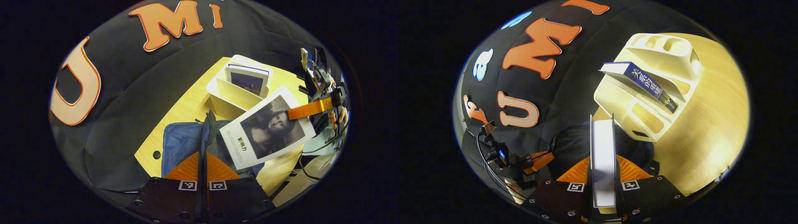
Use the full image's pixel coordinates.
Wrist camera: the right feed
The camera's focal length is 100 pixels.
Please estimate how far the blue book at (645, 83) lies from the dark bag at (573, 146).
Answer:
~25.6 centimetres
Please tell me the depth of the white bookshelf at (623, 105) as seen from the camera.
Answer:
About 42.6 centimetres from the camera.
Report the depth value at the spot at pixel (671, 135).
Answer:
I'd estimate 25.4 centimetres.
What distance is the blue book at (645, 83) from the camera at?
Answer:
I'd estimate 17.4 centimetres.
What's the camera depth reading for the dark bag at (573, 146)?
Answer:
Depth: 26.9 centimetres.
